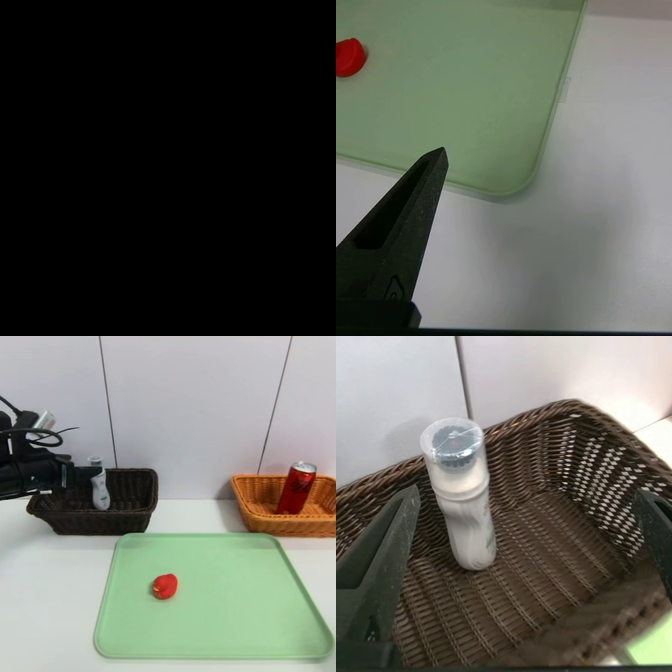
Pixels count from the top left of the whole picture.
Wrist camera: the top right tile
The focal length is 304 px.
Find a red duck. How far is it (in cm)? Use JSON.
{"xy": [338, 56], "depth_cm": 34.1}
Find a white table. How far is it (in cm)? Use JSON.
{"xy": [654, 117], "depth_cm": 27.4}
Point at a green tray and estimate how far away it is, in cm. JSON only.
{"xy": [467, 93], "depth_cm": 31.8}
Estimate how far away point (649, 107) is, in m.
0.278
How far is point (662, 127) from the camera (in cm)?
26.9
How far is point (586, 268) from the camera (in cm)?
23.8
